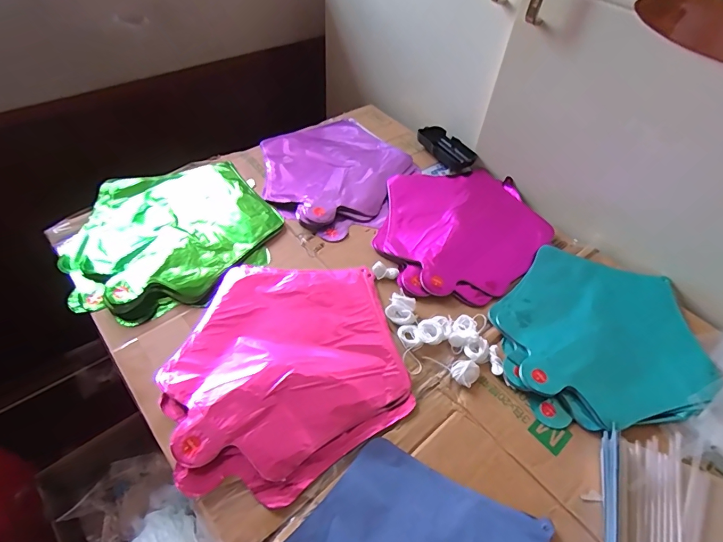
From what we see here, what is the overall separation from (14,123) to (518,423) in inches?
42.55

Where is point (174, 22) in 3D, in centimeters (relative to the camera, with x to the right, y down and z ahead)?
(-39.8, -53.1, 88.3)

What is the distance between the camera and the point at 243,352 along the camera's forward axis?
0.437 m

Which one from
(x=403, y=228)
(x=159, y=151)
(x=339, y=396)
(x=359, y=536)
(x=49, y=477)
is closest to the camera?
(x=359, y=536)

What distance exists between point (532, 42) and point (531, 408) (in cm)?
45.1

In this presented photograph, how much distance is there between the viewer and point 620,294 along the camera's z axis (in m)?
0.527

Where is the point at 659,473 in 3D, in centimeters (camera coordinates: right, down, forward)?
(27.8, 18.8, 38.6)

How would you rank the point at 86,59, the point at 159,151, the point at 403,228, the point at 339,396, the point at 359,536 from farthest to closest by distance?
the point at 159,151, the point at 86,59, the point at 403,228, the point at 339,396, the point at 359,536

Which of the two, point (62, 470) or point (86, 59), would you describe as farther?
point (86, 59)

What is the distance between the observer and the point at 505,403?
0.427 metres

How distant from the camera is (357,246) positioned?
559 mm

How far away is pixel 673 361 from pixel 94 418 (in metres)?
1.491

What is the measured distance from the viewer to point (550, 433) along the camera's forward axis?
0.411 meters

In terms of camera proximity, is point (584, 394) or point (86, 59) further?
point (86, 59)

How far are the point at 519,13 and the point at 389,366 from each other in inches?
18.30

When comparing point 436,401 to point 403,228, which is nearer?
point 436,401

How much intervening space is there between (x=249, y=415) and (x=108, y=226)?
0.347 m

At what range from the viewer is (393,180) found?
2.126ft

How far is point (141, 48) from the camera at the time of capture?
0.912 m

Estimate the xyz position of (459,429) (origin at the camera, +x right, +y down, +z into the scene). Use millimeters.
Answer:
(96, 156, 406)

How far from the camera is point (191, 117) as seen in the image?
1082 mm

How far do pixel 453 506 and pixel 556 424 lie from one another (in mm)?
139

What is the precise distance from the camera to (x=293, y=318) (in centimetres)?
46.8
